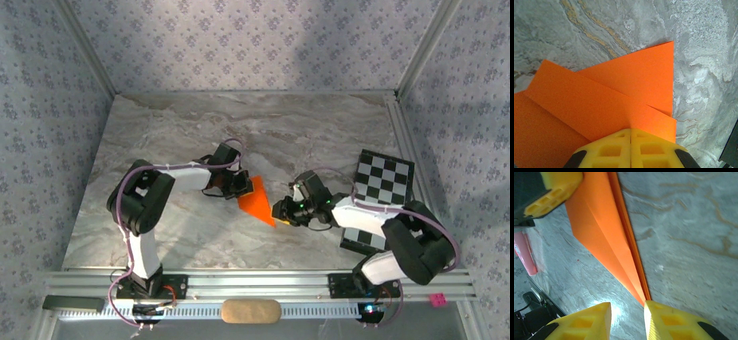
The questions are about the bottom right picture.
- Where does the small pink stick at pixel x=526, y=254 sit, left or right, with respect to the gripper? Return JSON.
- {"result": "left"}
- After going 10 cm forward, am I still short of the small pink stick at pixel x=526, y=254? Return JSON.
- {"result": true}
